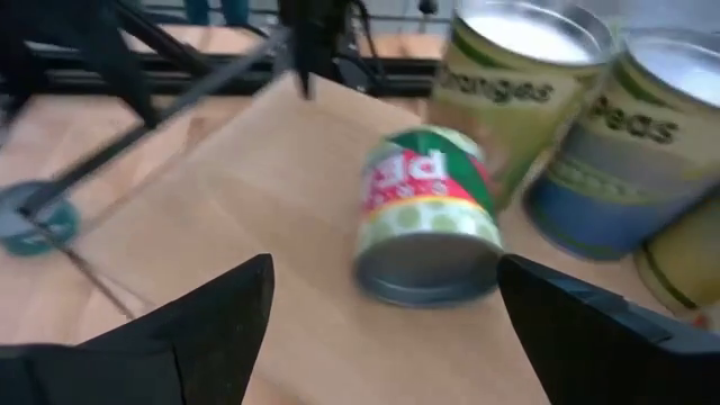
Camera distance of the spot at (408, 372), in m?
0.155 m
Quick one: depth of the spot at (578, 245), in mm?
193 mm
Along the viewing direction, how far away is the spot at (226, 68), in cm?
21.7 cm
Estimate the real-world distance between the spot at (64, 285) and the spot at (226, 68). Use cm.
25.0 cm
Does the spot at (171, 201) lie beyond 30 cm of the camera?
No
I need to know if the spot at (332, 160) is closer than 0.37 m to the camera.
Yes
